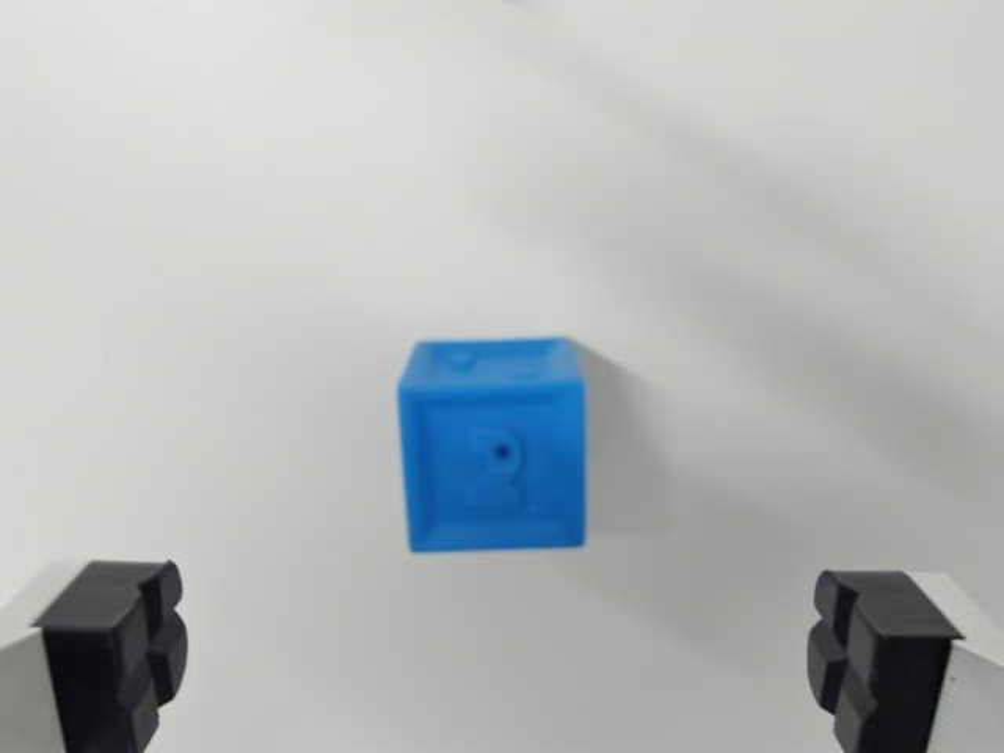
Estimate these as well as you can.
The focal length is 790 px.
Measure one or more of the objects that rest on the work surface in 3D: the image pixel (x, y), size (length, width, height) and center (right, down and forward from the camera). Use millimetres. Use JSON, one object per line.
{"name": "blue cube", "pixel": [493, 432], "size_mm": [52, 51, 55], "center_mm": [-2, 18, 253]}

